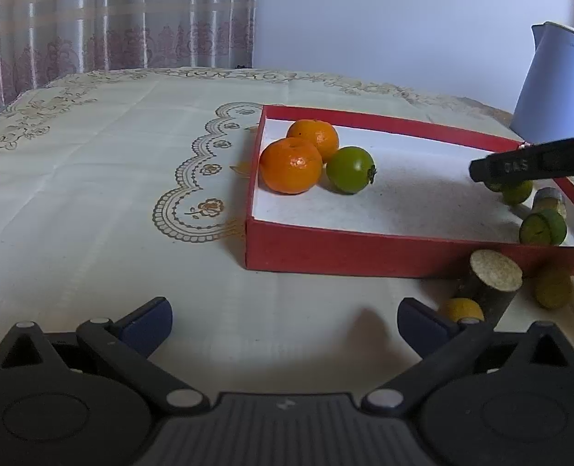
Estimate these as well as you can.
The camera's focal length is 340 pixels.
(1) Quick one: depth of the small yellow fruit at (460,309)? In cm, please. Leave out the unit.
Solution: 14.5
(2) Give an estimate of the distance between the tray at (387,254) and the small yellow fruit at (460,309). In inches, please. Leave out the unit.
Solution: 1.9
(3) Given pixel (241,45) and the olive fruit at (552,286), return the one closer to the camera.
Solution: olive fruit at (552,286)
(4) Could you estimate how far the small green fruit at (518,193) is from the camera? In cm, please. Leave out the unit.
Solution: 25.9
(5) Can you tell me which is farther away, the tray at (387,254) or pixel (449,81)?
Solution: pixel (449,81)
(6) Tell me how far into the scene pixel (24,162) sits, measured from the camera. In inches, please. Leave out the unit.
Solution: 10.1
